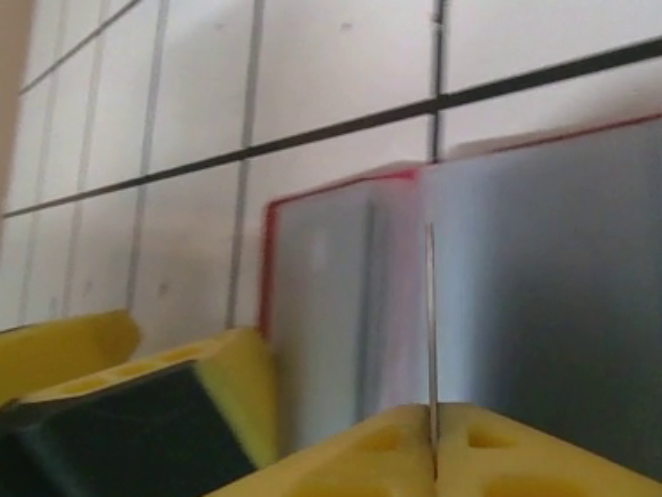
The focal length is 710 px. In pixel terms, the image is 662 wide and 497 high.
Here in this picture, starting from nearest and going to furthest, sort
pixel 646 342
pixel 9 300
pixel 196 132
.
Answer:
pixel 646 342
pixel 196 132
pixel 9 300

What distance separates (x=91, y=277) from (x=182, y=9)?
5.83 inches

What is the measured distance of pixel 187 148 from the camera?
294 millimetres

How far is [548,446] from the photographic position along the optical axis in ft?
0.250

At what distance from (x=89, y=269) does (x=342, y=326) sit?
24.9cm

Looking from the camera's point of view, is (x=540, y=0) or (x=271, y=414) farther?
(x=271, y=414)

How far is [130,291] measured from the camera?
33.0cm

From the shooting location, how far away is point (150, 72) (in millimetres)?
344

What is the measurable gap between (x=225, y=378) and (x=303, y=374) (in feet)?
0.071

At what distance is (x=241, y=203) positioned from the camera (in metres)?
0.250

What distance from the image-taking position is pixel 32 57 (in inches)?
22.70

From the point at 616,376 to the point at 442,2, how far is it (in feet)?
0.342

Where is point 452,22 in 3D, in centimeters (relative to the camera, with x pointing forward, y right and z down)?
(16.6, 3.0, -5.5)

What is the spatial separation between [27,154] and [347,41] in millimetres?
416

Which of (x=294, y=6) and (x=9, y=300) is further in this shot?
(x=9, y=300)

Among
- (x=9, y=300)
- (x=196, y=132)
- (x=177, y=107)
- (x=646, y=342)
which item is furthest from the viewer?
(x=9, y=300)

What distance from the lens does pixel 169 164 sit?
30.9cm

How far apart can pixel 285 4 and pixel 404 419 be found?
0.186 metres

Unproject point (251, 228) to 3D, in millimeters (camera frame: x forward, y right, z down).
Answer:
(241, -26, -7)

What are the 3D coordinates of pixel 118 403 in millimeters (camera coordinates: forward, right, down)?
(156, -44, 32)

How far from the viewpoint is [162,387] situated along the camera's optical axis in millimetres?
162

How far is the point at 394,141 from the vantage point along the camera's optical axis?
182mm

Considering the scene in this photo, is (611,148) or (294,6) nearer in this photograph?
(611,148)
